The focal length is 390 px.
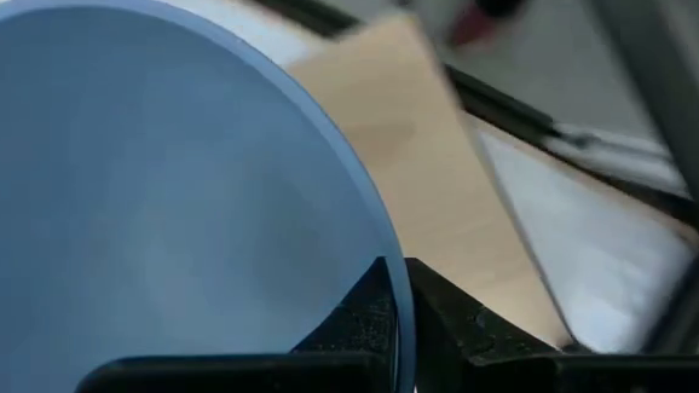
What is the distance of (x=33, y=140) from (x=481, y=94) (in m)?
0.23

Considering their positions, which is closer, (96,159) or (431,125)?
(96,159)

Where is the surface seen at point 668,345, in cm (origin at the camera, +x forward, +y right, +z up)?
(22.4, 19.2, -8.9)

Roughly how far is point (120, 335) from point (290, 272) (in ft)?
0.22

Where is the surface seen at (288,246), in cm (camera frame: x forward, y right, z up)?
(12.7, -2.0, -1.6)

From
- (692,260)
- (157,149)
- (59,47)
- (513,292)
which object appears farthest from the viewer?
(692,260)

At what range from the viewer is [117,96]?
4.55 inches

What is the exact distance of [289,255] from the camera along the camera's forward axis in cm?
12.8

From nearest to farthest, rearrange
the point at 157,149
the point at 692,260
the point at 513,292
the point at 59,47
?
the point at 59,47, the point at 157,149, the point at 513,292, the point at 692,260

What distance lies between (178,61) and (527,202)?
0.717ft

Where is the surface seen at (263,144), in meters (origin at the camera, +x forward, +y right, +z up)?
(0.115, -0.025, 0.015)

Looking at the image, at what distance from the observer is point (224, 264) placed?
0.14 metres

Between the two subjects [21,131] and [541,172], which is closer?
[21,131]

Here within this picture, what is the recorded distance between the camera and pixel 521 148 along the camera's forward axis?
0.25 metres

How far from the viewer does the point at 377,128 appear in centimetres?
21.4

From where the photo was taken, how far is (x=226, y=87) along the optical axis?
10.7 centimetres

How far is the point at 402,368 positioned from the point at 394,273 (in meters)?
0.02

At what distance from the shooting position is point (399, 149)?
0.695 ft

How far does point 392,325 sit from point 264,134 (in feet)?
0.22

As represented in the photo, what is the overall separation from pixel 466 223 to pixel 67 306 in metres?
0.18

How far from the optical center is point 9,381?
0.13 metres

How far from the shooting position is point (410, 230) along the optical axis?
20.9 centimetres
